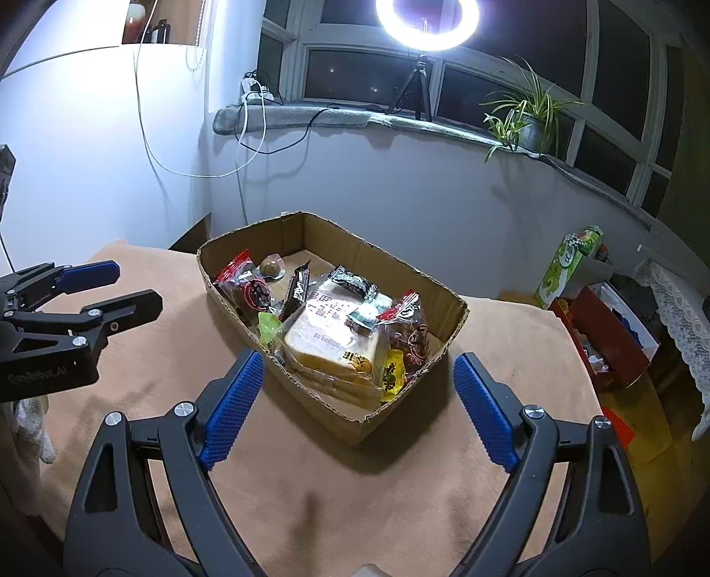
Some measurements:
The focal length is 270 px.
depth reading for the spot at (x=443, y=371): 0.26 metres
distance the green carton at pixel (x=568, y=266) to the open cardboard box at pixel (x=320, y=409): 0.82 metres
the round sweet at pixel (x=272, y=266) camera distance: 0.33 metres
